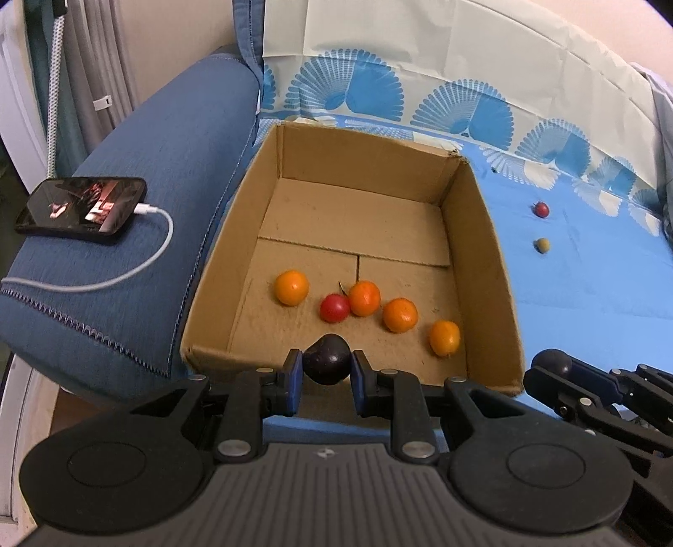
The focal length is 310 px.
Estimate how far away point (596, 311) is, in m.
0.419
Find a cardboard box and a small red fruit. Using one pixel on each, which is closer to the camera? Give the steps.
Cardboard box: at (344, 205), depth ≈ 45.6 cm
Small red fruit: at (335, 308), depth ≈ 33.2 cm
Depths: 33.2 < 45.6
Closer to the camera: small red fruit
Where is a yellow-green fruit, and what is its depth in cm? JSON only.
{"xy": [543, 245], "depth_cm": 47.8}
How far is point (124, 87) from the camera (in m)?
0.667
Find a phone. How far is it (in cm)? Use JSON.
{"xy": [78, 208], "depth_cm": 22.3}
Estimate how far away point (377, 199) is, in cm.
47.3
